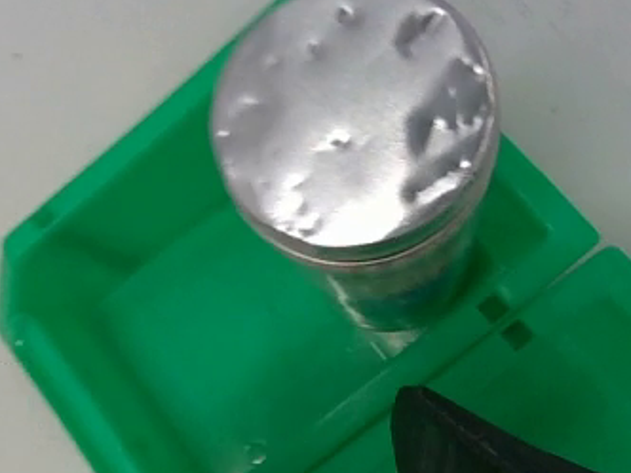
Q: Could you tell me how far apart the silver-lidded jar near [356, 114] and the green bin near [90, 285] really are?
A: 17.3 cm
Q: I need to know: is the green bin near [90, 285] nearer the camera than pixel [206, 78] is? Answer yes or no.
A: No
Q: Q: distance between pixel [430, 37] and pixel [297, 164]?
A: 3.5 cm
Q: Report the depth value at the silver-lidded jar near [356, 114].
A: 14.9 cm
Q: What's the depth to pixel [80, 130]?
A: 32.3 cm
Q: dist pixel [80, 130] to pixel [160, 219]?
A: 7.4 cm
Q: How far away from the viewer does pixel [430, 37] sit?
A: 15.1 cm
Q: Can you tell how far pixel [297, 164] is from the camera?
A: 14.9 cm
